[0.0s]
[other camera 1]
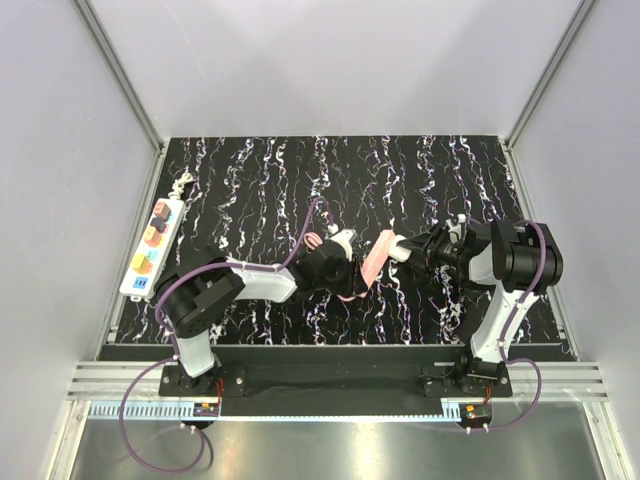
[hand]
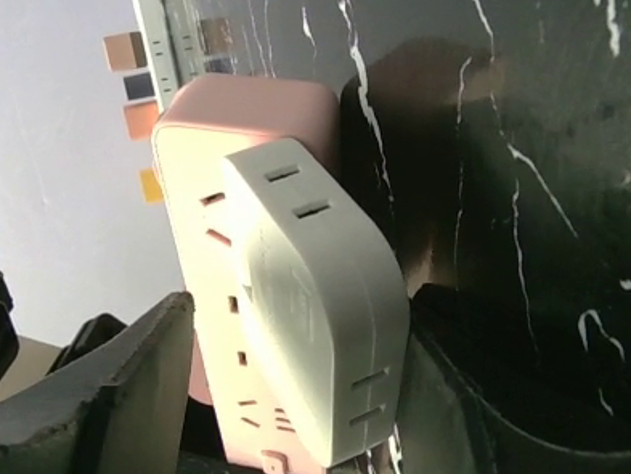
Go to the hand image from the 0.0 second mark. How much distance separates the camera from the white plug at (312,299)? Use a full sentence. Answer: Judging by eye, the white plug at (312,299) is 0.113 m from the camera.
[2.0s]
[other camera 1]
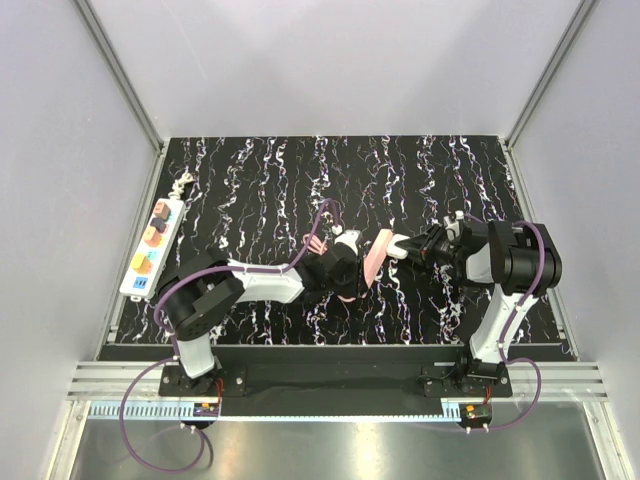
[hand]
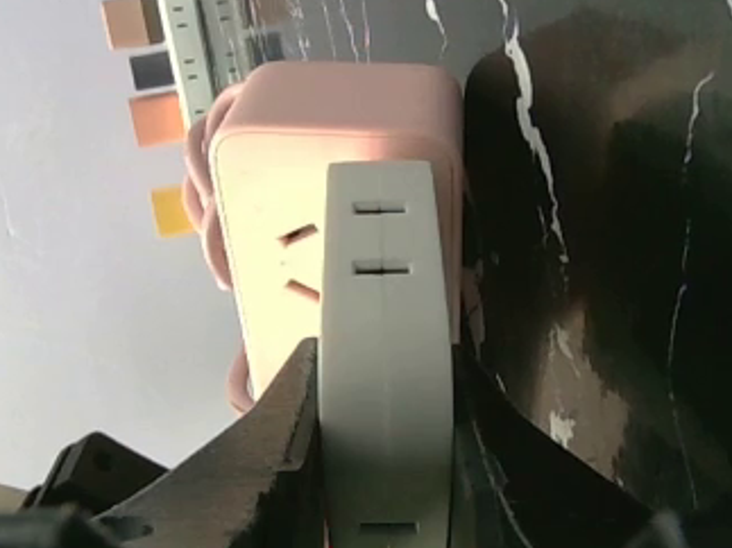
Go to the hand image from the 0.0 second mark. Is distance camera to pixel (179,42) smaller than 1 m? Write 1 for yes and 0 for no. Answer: 1
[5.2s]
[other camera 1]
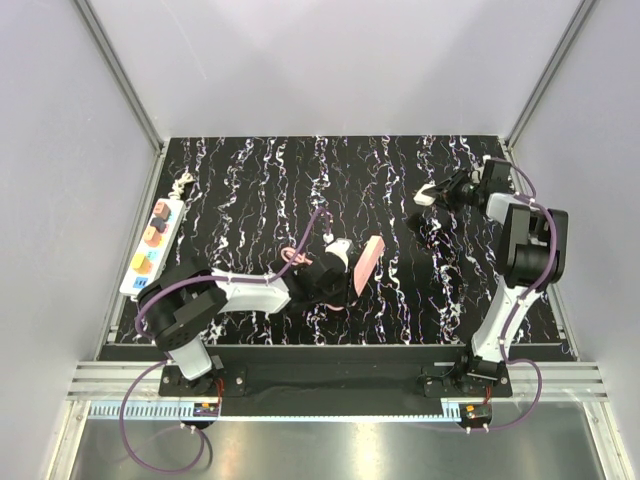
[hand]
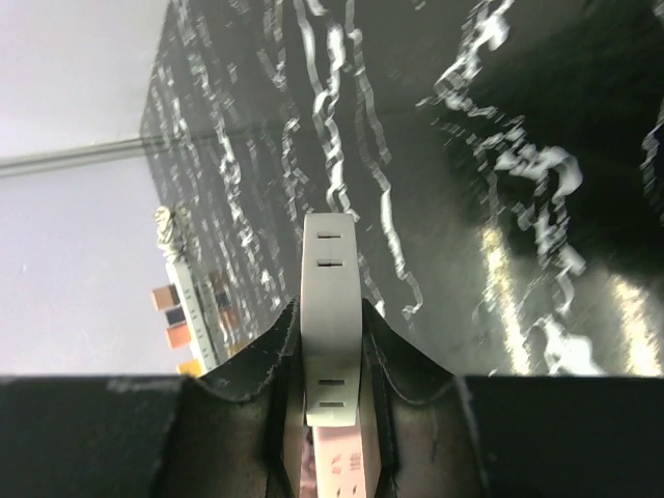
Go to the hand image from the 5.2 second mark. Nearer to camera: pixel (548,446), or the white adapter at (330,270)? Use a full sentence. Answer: Of pixel (548,446) and the white adapter at (330,270), the shallower in depth is pixel (548,446).
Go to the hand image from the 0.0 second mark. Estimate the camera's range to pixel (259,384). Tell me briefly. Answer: Pixel (259,384) appears at a camera distance of 0.216 m.
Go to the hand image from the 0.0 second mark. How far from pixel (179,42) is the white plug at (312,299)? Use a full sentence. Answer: The actual distance between the white plug at (312,299) and pixel (179,42) is close to 0.566 m.
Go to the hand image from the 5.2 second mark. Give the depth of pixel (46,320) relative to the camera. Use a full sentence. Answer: From where the picture was taken, pixel (46,320) is about 0.802 m away.
